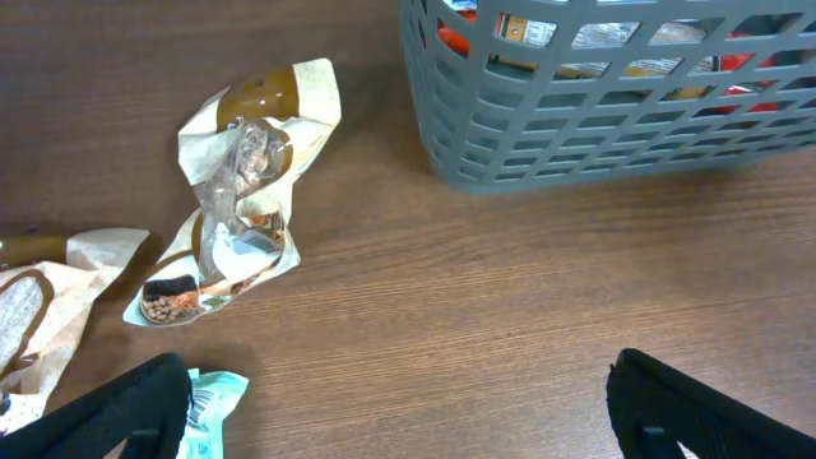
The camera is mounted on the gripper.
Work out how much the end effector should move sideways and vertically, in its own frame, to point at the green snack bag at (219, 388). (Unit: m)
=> left 0.118m, down 0.130m
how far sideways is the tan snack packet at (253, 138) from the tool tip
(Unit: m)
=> left 0.112m
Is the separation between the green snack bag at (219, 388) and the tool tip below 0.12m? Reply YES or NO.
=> NO
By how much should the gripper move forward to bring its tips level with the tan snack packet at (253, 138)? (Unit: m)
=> approx. 0.226m
